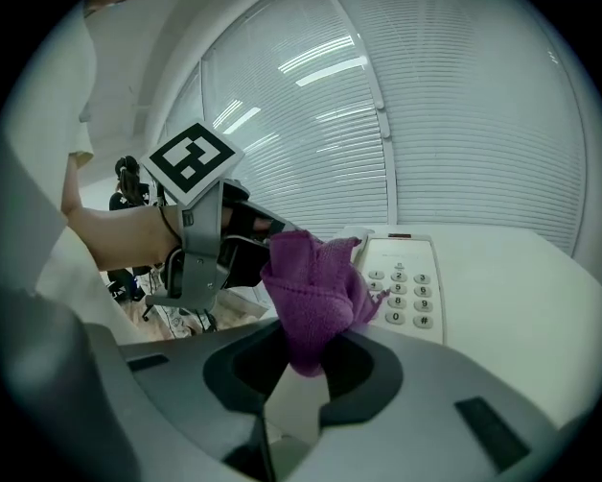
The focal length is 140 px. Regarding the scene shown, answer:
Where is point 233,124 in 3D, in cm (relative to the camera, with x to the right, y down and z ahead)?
(-43.5, -75.0, 73.6)

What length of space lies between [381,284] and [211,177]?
0.702 feet

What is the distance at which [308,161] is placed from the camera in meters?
0.614

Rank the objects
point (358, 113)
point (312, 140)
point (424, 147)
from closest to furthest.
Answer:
point (424, 147), point (358, 113), point (312, 140)

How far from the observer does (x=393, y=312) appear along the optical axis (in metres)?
0.135

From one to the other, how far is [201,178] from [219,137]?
4.2cm

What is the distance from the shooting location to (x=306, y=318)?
0.081 meters

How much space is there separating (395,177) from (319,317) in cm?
56.5

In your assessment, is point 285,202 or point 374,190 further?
point 285,202

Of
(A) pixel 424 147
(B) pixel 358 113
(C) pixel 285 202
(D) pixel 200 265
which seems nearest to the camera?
(D) pixel 200 265

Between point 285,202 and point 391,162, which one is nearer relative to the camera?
point 391,162

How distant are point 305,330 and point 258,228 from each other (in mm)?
93

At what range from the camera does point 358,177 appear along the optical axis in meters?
0.531

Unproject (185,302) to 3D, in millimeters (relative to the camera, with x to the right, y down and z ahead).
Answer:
(-103, 55, 104)

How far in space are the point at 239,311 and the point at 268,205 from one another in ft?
4.204

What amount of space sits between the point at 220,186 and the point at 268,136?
2.497ft

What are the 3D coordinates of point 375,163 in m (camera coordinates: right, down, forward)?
(0.284, -0.296, 0.481)

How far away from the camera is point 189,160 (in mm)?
88

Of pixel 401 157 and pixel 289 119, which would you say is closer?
pixel 401 157

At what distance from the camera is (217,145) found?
0.320 feet

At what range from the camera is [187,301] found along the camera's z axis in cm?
10.5

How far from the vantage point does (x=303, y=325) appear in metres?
0.082

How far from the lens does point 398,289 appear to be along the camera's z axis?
0.506 feet
